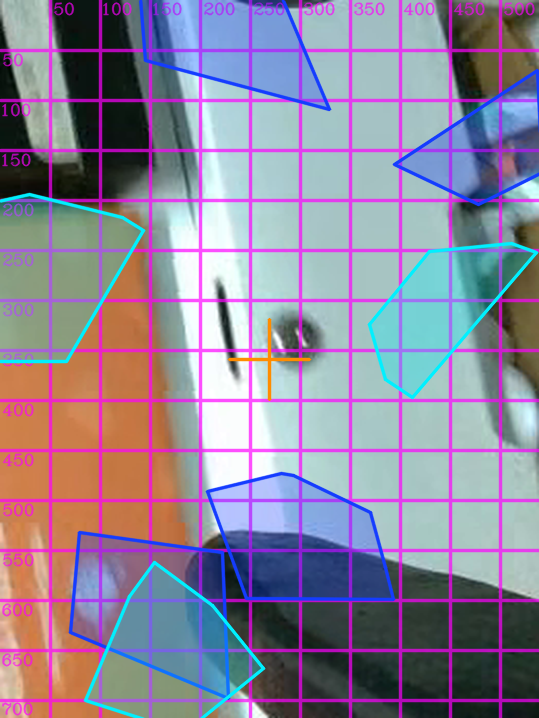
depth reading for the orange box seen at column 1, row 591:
279 millimeters
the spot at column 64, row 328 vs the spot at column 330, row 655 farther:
the spot at column 64, row 328
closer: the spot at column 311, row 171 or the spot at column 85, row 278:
the spot at column 85, row 278
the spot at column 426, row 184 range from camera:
397 millimeters
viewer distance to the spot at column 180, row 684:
310 millimeters
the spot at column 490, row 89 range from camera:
480 millimeters
